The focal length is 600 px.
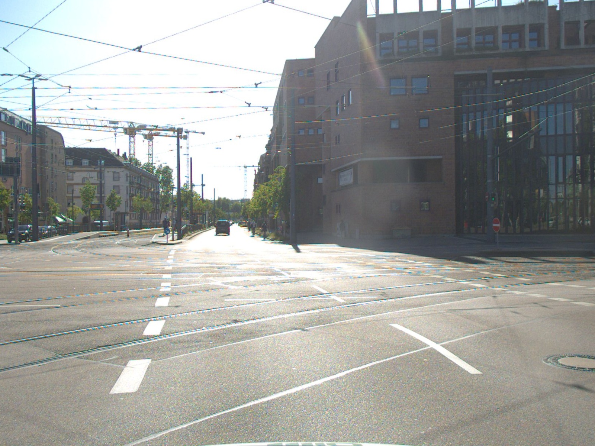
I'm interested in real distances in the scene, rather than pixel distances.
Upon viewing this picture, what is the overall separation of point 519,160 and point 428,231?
35.2 ft

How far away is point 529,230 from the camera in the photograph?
47549 millimetres

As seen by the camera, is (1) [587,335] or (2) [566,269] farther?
(2) [566,269]

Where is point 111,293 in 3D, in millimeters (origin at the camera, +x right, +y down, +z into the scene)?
(-4415, 1581, 14118)

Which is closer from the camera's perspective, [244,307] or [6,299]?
[244,307]

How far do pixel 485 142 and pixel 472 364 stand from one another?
45620mm

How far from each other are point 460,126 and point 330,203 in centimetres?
1937

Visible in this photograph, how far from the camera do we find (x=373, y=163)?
5440 centimetres

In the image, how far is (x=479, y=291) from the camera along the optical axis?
13.1 meters

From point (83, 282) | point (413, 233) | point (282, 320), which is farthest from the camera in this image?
point (413, 233)

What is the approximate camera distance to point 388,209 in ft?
167

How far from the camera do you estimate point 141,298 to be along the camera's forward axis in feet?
42.7

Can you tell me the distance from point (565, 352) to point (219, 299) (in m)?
7.13

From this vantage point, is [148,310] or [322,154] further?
[322,154]

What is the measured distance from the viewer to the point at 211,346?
7.79 meters

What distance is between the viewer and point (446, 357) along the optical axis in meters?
6.61

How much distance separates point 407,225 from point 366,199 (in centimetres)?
404

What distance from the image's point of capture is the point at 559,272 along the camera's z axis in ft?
54.8

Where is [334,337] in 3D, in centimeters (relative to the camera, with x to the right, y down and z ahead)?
(49, 145, 797)

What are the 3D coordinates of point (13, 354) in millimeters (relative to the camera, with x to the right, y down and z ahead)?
(-3573, 1576, 7470)

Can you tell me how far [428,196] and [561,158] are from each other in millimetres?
10389

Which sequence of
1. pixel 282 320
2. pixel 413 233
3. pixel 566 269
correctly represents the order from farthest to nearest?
pixel 413 233
pixel 566 269
pixel 282 320

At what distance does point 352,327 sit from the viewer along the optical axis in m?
8.78
